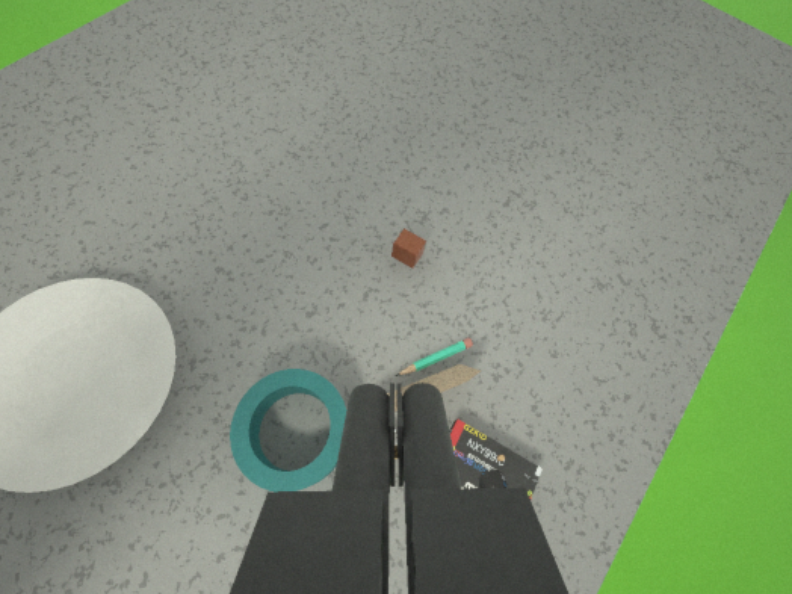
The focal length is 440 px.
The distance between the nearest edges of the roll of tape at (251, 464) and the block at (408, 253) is 17.2 centimeters.
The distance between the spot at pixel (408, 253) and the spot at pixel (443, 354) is 12.3 centimeters.
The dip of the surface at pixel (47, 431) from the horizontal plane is 1°.
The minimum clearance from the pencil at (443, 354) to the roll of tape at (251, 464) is 6.3 centimeters.
